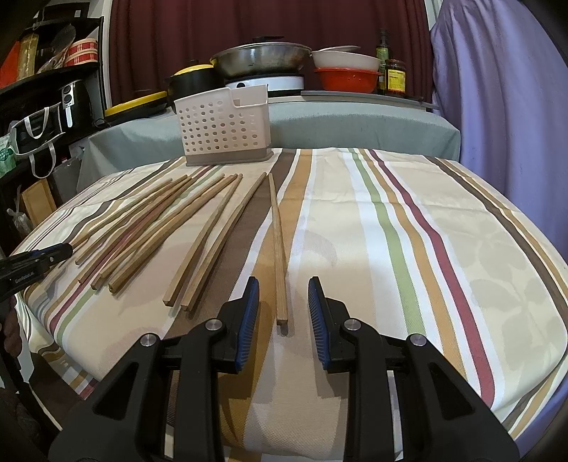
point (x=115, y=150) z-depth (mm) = 600
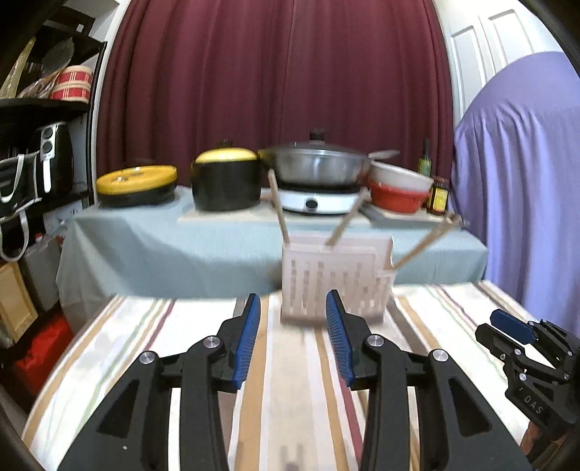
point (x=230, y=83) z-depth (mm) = 754
